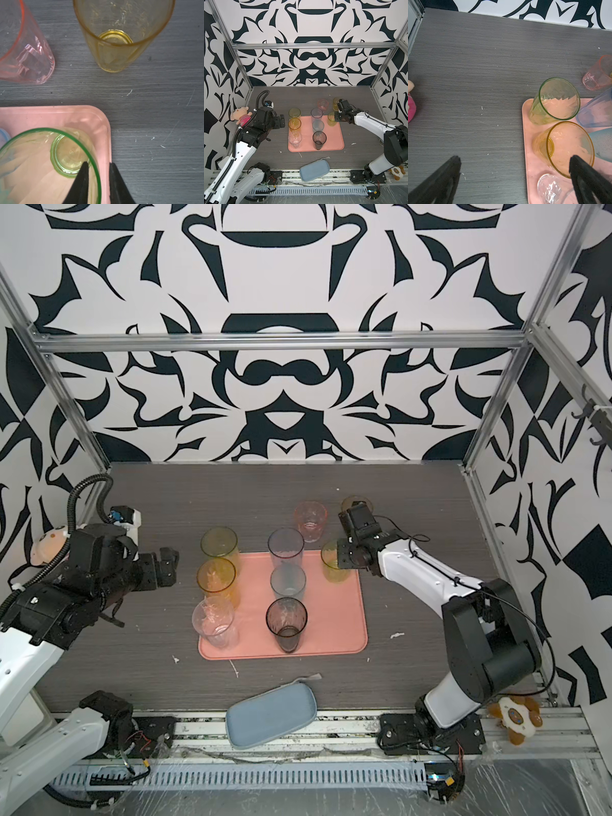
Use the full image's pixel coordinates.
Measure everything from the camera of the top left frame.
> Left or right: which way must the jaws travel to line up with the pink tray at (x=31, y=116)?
Left
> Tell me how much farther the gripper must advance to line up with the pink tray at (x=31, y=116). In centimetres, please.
About 8.7 centimeters
